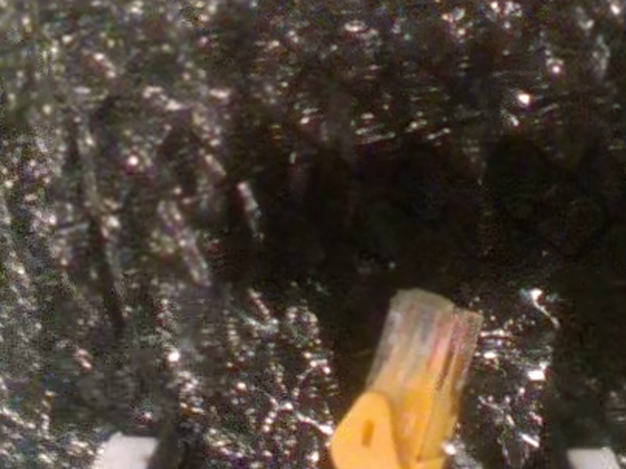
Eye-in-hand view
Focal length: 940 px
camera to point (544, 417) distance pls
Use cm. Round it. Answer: 14 cm
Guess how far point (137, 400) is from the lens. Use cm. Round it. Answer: 15 cm
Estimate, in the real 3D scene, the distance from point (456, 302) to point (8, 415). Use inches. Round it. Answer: 3 in
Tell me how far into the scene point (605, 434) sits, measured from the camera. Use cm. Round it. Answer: 14 cm
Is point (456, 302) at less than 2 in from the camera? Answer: No
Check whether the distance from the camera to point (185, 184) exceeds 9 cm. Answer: Yes
